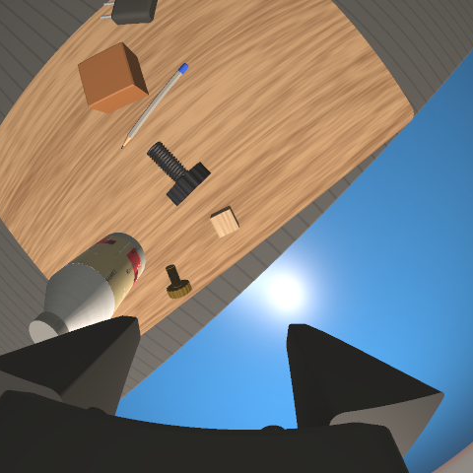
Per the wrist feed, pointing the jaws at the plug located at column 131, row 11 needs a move up.
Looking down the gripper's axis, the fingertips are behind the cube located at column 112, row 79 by 15.7 cm.
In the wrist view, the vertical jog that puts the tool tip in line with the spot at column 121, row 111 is 12.6 cm up.
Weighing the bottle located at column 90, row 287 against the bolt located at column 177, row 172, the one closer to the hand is the bottle.
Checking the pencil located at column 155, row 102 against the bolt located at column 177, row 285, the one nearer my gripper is the bolt.
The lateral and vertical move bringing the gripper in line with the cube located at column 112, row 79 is 10.9 cm to the left and 15.0 cm up.
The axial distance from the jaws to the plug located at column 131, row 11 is 18.4 cm.
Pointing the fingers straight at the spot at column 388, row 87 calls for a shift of 18.9 cm to the right and 16.4 cm up.
